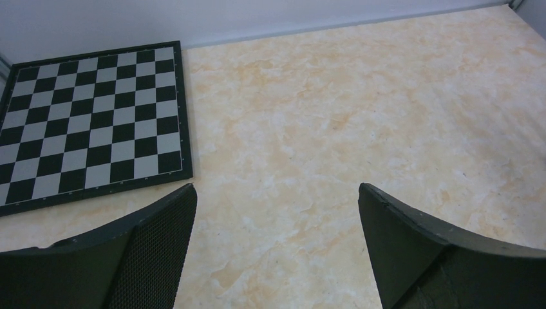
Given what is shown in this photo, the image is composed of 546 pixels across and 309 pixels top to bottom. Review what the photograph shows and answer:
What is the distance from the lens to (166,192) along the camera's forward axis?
0.43 m

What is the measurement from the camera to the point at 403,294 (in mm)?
96

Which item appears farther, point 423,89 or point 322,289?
point 423,89

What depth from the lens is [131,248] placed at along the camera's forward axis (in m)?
0.08

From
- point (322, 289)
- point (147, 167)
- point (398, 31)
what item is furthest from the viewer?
point (398, 31)

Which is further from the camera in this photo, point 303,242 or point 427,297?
point 303,242

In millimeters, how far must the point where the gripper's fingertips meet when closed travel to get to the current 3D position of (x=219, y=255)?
274

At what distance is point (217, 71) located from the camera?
0.56 metres

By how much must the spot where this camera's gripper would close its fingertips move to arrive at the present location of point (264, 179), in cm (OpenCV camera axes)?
(-2.0, 2.1, 29.0)

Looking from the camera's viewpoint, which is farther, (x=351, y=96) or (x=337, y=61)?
(x=337, y=61)

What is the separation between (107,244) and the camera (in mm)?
71

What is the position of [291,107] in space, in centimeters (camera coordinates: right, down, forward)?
(2.7, -8.6, 51.3)

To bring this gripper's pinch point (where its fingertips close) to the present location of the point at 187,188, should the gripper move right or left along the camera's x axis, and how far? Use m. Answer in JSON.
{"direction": "left", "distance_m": 0.044}

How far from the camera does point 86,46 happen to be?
550 mm

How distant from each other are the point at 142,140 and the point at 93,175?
0.09 meters

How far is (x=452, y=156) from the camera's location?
0.47 metres

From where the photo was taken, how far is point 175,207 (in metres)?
0.12

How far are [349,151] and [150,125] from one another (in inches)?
13.24

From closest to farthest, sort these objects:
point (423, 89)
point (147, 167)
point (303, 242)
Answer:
point (303, 242) → point (147, 167) → point (423, 89)

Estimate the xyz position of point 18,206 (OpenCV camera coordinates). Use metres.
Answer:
(-0.368, 0.074, 0.392)

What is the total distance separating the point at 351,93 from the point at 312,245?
30.0cm

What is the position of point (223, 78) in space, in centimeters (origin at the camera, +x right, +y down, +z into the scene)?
(-10.6, -14.9, 54.6)

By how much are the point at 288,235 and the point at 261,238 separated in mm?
38

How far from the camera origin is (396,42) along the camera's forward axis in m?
0.61

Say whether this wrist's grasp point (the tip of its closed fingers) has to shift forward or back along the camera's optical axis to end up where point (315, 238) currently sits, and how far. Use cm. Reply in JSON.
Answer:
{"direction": "forward", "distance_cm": 24.7}

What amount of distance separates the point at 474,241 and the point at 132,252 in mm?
96

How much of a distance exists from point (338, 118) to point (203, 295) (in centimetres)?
35.5
